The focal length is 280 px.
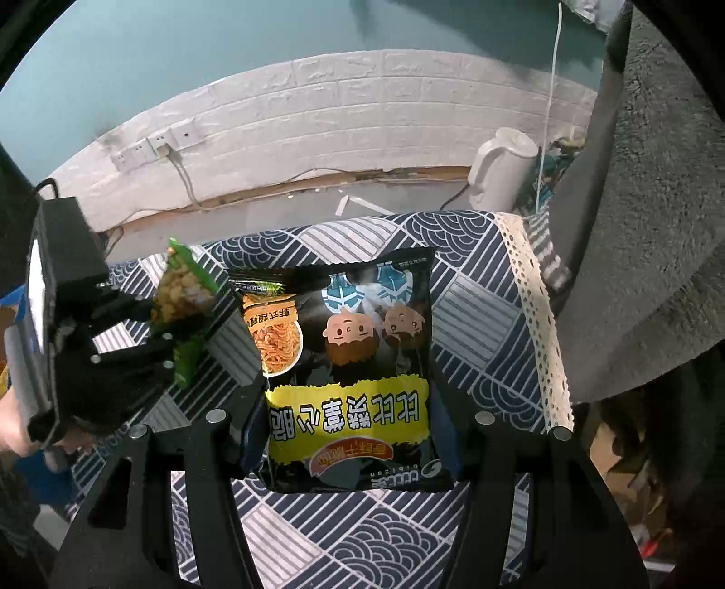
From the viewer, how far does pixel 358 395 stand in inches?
3.60

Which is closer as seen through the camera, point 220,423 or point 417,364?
point 220,423

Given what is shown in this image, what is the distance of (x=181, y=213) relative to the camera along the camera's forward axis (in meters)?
0.825

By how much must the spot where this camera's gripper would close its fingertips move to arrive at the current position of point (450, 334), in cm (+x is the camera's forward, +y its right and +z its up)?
(11.2, 9.0, 0.0)

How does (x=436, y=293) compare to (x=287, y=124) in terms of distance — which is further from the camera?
(x=287, y=124)

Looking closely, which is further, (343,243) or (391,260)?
(343,243)

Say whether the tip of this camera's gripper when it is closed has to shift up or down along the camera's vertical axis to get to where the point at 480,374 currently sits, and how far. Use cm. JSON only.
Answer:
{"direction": "down", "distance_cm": 3.4}

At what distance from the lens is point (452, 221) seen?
0.273m

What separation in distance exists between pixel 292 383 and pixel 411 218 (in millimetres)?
232

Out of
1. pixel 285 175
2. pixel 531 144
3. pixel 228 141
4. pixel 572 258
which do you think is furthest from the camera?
pixel 285 175

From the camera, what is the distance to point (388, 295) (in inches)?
4.10

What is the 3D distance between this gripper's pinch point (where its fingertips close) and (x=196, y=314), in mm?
145

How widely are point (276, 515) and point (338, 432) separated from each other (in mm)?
190

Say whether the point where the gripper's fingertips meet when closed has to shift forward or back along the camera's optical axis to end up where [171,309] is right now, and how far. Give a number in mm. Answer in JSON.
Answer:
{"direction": "forward", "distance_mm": 56}

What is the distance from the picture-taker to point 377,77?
50.4 centimetres

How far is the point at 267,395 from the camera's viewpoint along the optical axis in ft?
0.296

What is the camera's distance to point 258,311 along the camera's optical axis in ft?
0.329

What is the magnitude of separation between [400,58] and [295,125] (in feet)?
1.031

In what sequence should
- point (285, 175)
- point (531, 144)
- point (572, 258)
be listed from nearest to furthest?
point (572, 258)
point (531, 144)
point (285, 175)

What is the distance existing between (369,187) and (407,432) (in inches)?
31.64

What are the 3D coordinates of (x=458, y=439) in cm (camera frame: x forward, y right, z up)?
(6.8, 3.1, -4.1)

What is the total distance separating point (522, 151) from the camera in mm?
515

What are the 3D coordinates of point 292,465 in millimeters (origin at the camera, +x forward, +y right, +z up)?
(85, -21, -61)

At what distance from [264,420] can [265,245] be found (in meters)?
0.219

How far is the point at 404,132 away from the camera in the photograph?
655mm

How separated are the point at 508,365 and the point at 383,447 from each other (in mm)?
183

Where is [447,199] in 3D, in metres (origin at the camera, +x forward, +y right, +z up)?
(0.769, 0.288, 0.282)
